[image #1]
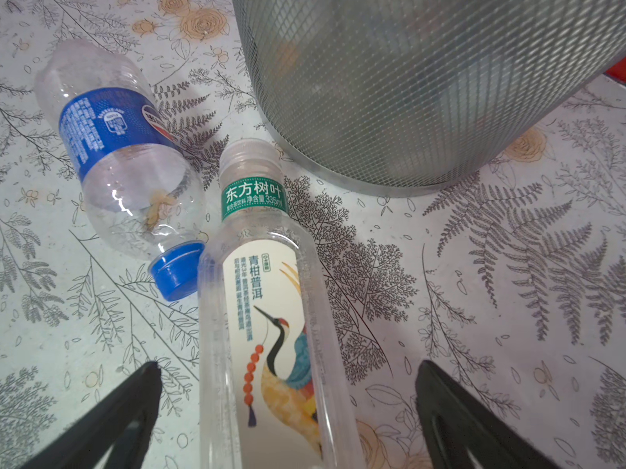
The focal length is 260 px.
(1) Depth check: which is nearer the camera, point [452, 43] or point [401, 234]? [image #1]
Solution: point [452, 43]
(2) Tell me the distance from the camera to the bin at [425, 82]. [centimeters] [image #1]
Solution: 11.4
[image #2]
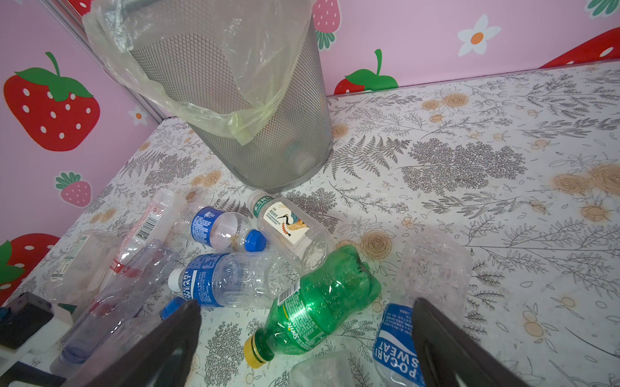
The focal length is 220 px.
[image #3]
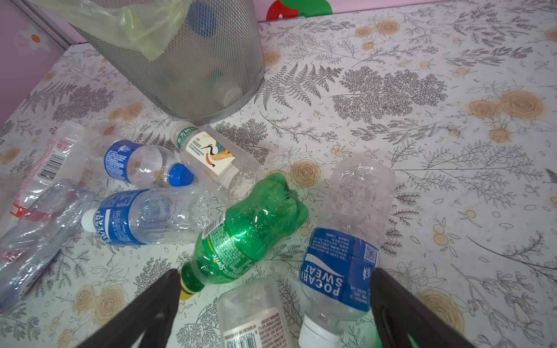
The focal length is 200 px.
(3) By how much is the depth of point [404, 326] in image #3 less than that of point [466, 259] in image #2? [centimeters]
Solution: 17.8
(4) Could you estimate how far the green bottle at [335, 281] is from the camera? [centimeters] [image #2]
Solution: 21.7
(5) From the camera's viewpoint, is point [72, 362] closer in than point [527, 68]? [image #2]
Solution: yes
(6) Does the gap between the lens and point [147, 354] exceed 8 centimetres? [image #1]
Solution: yes
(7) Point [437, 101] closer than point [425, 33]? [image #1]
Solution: no
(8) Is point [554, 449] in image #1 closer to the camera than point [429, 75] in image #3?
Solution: yes
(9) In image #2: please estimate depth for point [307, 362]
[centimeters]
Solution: 22.6
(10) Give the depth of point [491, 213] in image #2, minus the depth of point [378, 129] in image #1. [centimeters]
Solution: 12.9
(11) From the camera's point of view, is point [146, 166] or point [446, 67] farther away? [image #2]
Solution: point [146, 166]
